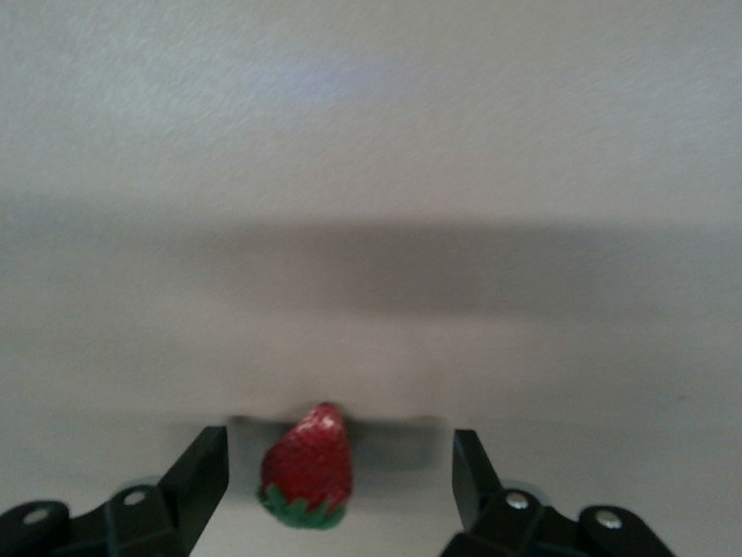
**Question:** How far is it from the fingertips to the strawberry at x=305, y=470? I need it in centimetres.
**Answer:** 2.7 centimetres.

